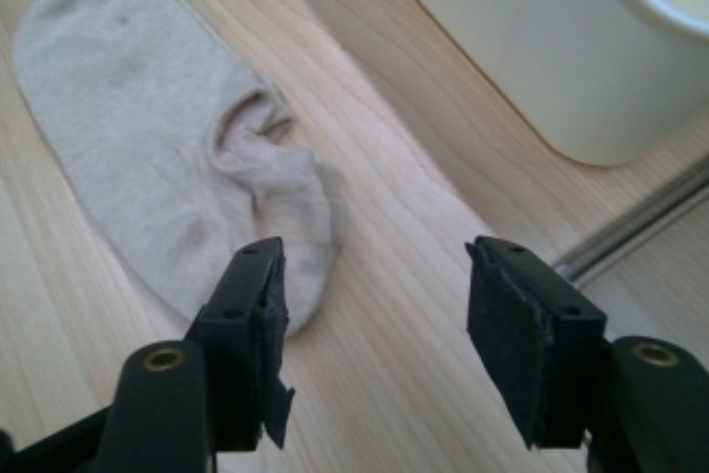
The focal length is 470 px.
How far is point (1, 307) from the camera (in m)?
0.17
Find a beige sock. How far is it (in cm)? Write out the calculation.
Position in the image: (161, 118)
Edge pixels: (93, 215), (267, 85)
Size in pixels = √((267 - 93)² + (215 - 85)²) = 217 px
True size ≈ 8.8 cm
Distance = focal length · true size / size in pixels = 470 · 8.8 / 217 = 19.1 cm
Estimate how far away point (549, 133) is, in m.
0.18
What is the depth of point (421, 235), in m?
0.17
